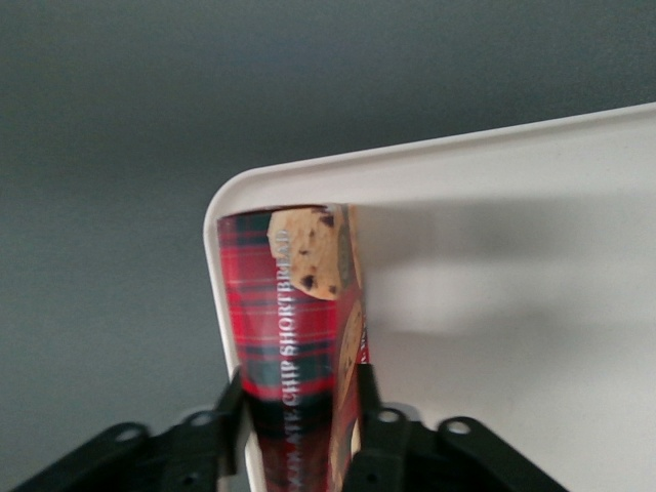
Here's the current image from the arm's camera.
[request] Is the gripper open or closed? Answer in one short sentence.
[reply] The gripper is partly open, with its fingers on either side of the package.
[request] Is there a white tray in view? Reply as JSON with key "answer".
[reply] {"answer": "yes"}
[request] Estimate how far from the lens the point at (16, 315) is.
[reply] 0.234 metres
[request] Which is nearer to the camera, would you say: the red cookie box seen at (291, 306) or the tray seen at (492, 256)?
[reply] the red cookie box
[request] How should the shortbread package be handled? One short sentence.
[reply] Grip it gently so the package isn't crushed and the cookies don't break.
